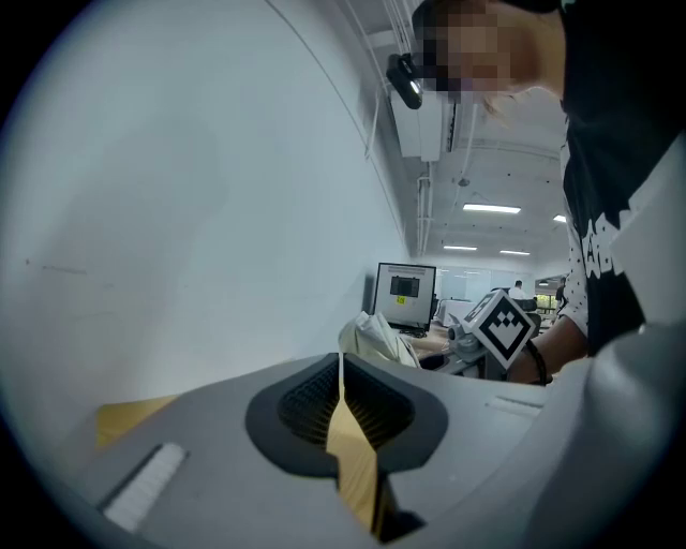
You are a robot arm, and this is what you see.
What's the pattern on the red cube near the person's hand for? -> The cube is black and white, not red; it looks like a tracking marker.
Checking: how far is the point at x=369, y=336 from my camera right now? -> 20.2 centimetres.
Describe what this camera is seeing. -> A fisheye view from a gripper next to a white wall in an office-like room, with a person leaning in at the right and a desk area behind.
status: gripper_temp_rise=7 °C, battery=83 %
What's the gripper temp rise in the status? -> 7 °C
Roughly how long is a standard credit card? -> A standard credit card is about 85.6 mm long.
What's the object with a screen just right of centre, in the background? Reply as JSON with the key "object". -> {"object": "monitor"}
